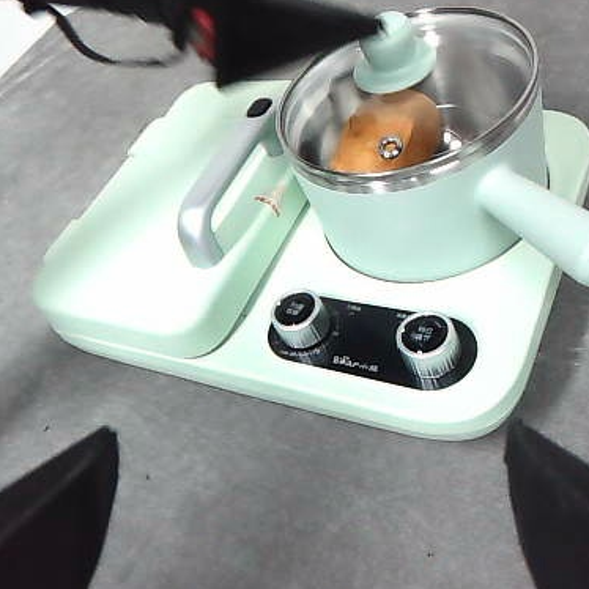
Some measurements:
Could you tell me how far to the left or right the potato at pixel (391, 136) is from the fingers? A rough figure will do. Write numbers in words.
Two inches right
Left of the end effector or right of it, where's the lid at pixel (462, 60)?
Right
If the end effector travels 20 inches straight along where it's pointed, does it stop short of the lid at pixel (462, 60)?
No
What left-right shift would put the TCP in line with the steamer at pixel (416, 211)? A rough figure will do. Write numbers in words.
Two inches right
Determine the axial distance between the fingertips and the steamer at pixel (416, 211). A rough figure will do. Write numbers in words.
Eleven inches
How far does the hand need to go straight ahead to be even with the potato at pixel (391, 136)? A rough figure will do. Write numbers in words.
Twelve inches
